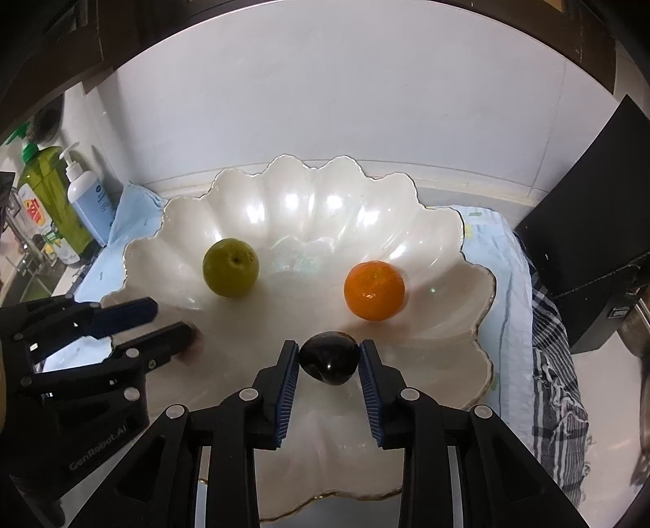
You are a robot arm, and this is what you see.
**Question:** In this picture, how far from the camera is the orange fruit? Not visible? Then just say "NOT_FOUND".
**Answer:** The depth is 0.169 m.

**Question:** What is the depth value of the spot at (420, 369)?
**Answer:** Somewhere near 0.138 m.

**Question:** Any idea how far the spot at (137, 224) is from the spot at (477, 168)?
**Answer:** ~0.465 m

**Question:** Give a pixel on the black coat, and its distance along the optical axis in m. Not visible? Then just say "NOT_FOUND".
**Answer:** NOT_FOUND

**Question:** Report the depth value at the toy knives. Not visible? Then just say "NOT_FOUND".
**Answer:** NOT_FOUND

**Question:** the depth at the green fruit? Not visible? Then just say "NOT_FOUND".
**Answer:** The green fruit sits about 0.179 m away.

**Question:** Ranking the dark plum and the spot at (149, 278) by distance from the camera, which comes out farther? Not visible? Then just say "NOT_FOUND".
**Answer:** The spot at (149, 278), it's more distant.

